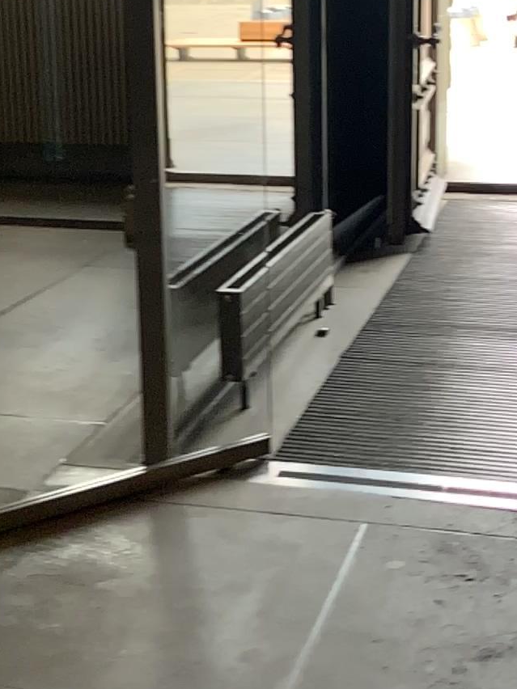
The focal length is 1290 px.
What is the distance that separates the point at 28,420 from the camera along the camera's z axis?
3925 mm

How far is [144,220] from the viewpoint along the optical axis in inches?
133

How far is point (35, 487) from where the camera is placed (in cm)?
350

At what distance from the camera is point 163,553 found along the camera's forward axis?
10.2 feet

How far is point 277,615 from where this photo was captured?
9.23 ft

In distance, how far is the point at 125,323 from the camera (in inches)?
187

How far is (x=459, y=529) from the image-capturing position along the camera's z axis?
3177 millimetres

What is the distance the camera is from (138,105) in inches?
130

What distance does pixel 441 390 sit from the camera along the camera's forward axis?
4098 millimetres
